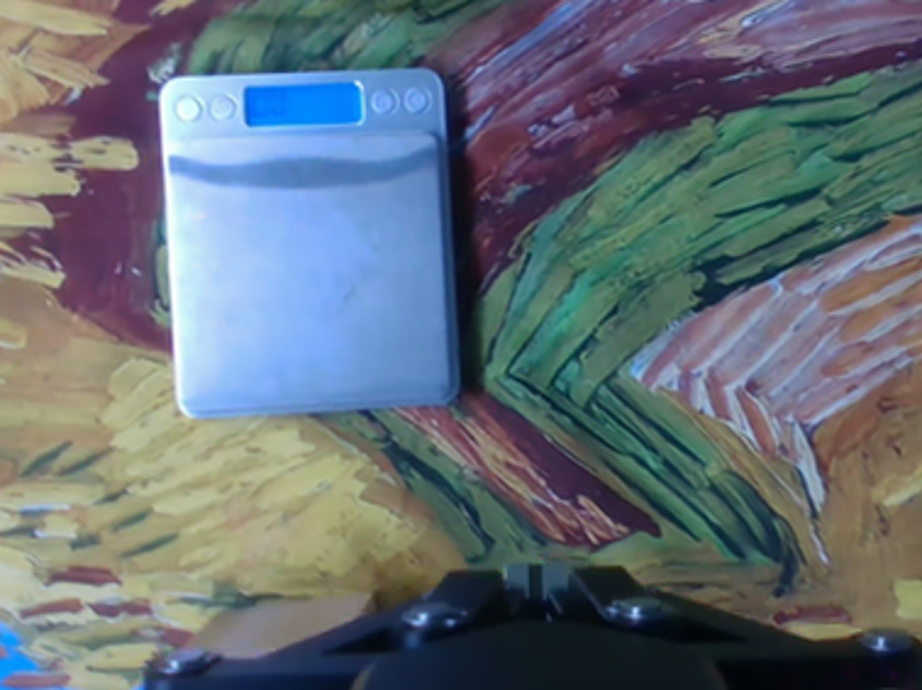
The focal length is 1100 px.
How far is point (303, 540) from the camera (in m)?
0.406
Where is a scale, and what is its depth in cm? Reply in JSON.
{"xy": [308, 188], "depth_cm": 39.5}
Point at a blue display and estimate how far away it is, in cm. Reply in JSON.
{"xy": [318, 103], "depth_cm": 39.8}
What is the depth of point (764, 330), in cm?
41.0
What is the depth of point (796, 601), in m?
0.410
